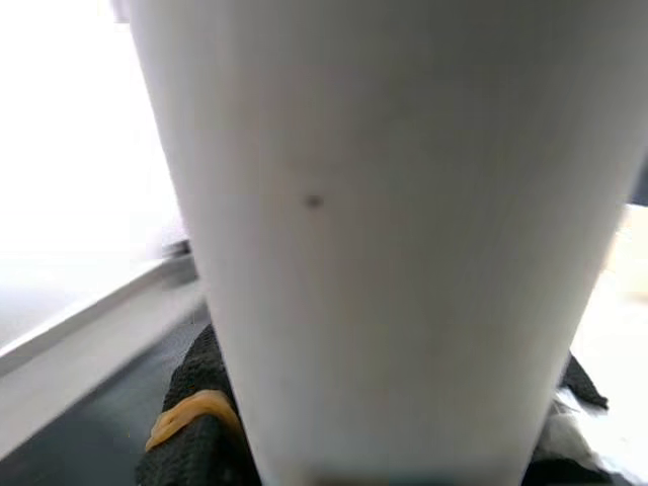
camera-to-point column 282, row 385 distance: 6.0 centimetres
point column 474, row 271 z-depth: 4.8 centimetres
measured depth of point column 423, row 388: 5.7 centimetres
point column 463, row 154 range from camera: 4.3 centimetres
